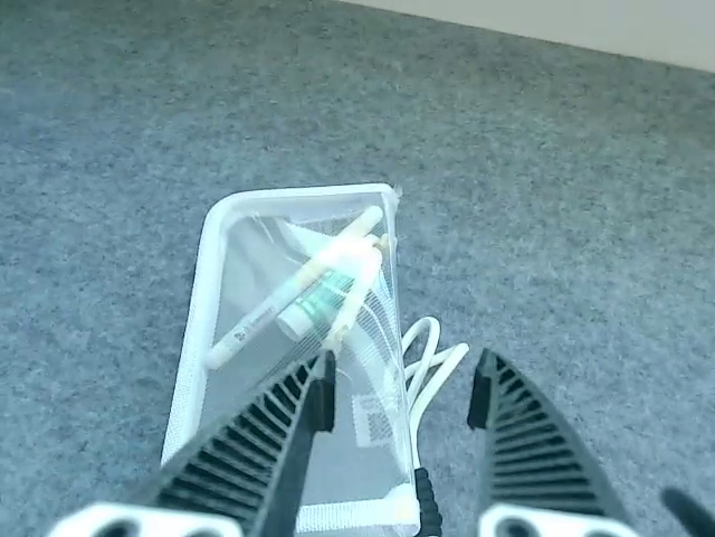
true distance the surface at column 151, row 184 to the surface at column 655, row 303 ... 0.36 m
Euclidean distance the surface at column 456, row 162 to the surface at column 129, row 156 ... 0.25 m
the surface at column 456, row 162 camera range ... 0.39 m
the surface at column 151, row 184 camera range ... 0.37 m
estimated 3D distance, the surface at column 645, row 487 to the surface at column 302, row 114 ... 0.35 m
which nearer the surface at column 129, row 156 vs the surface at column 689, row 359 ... the surface at column 689, row 359
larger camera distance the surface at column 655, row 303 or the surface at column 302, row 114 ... the surface at column 302, row 114
